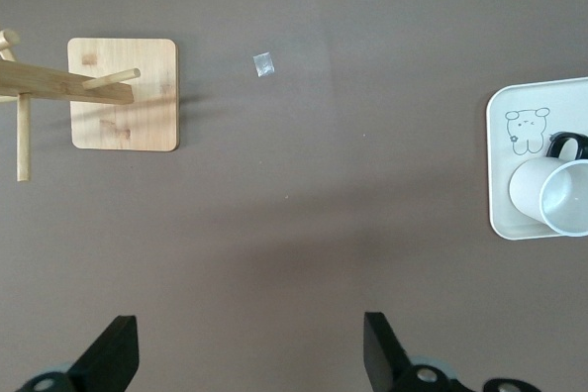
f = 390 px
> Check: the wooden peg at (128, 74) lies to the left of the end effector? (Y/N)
Y
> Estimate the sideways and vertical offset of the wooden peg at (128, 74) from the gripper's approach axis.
147 millimetres left, 149 millimetres up
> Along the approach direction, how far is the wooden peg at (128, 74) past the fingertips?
About 251 millimetres
